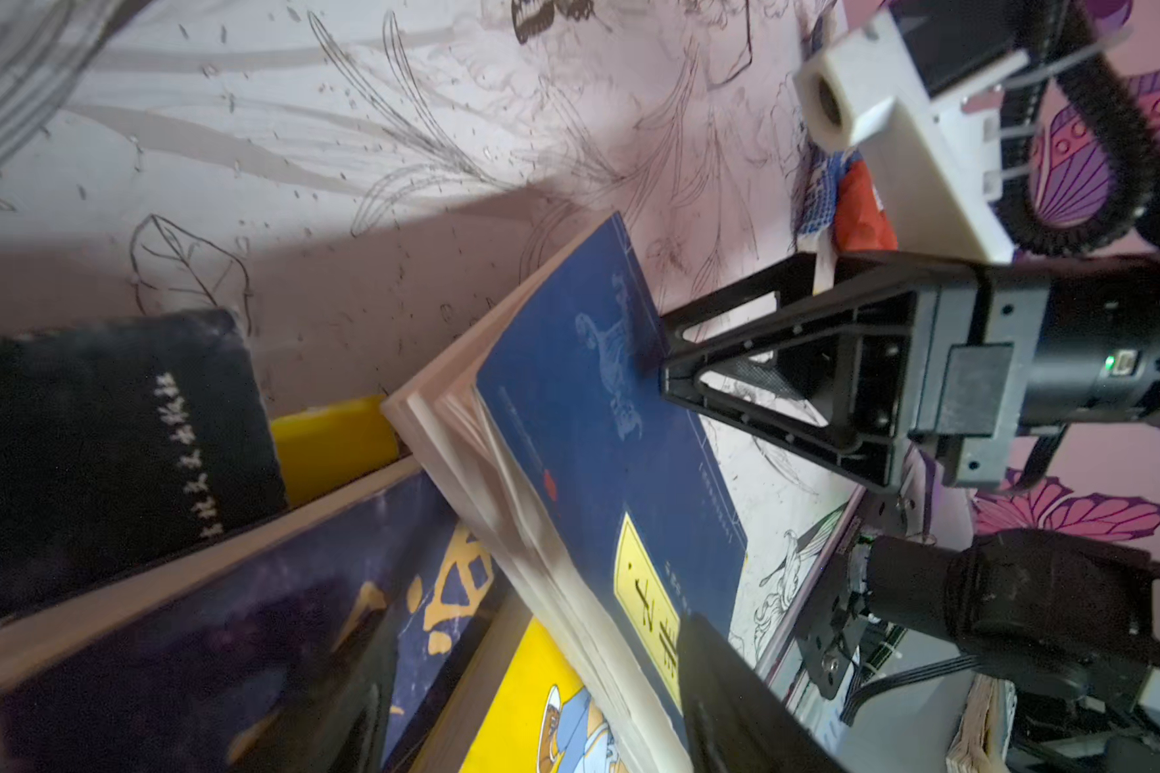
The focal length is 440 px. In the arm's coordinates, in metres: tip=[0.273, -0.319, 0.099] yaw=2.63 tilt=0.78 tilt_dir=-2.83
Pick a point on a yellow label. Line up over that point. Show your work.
Yellow label: at (636, 582)
Spot straight below the gripper: (456, 586)
Error right in the image ≈ 0.054 m
Error up in the image ≈ -0.004 m
Image right, in the arm's axes = (cos(yaw), sin(yaw)) = (cos(2.63), sin(2.63)) = (-0.872, 0.490)
Image up, in the arm's axes = (-sin(yaw), cos(yaw)) = (-0.490, -0.872)
Move = error right × image right + error up × image up = 0.054 × (-0.872, 0.490) + (-0.004) × (-0.490, -0.872) = (-0.045, 0.030) m
New position = tip + move = (0.273, -0.319) + (-0.045, 0.030) = (0.228, -0.289) m
Length of the move = √((-0.045)² + 0.030²) = 0.054 m
Lined up to begin with (within 0.02 m)? 0.054 ≥ 0.02, so no
